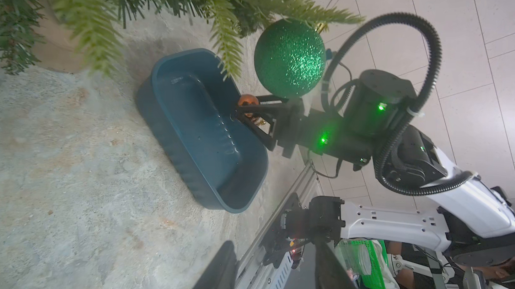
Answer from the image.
if the hand moves 30 cm straight ahead, does it still fall short of the glittery green ornament at 290,46
A) No
B) Yes
A)
Left or right of the claw is the glittery green ornament at 290,46?
A) left
B) right
B)
Vertical misalignment, gripper frame, to the glittery green ornament at 290,46: how much and which way?
A) up: 6.7 cm
B) down: 6.7 cm
A)
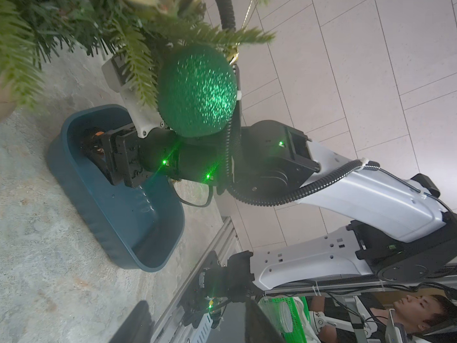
if the hand moves 7 cm straight ahead, does it still fall short of the glittery green ornament at 197,87
A) No
B) Yes
B)
Vertical misalignment, gripper frame, to the glittery green ornament at 197,87: how much and which way?
A) up: 7.7 cm
B) down: 7.7 cm
A)
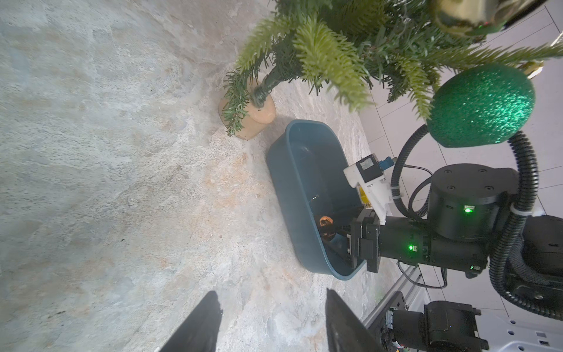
Vertical misalignment, gripper frame, to the green ornament at 483,103: how much and which way?
A) up: 7.3 cm
B) down: 7.3 cm
A)
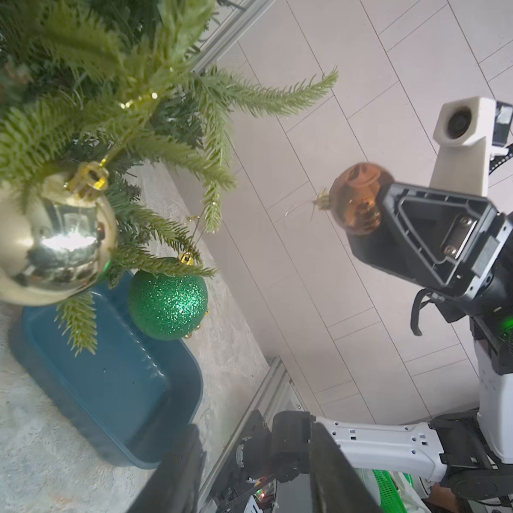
Vertical misalignment, gripper frame, to the gold ornament at 33,255: how much and which way?
A) down: 4.8 cm
B) up: 4.8 cm
B)
